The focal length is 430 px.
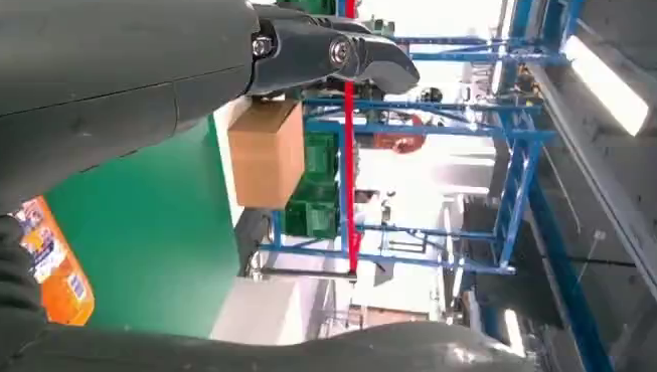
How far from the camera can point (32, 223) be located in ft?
1.212

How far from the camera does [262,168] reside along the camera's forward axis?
1.030 meters

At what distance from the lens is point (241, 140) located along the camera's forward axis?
0.995m

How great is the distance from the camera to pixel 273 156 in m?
1.010
